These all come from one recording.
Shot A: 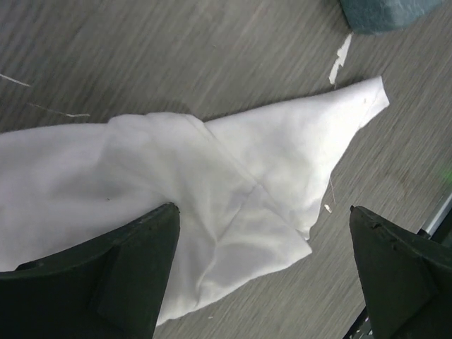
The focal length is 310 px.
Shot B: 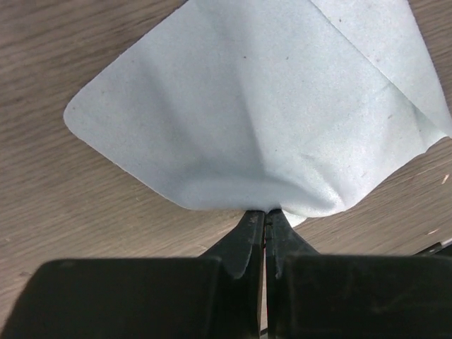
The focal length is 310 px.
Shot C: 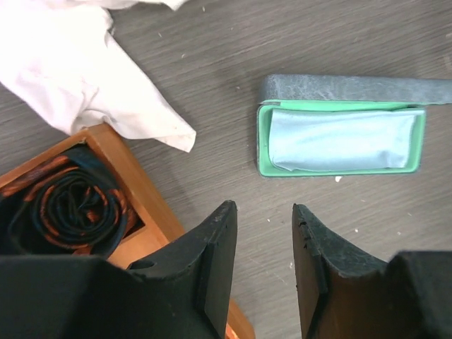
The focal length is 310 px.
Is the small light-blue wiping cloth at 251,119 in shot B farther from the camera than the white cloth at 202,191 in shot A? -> No
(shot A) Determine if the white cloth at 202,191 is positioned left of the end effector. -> Yes
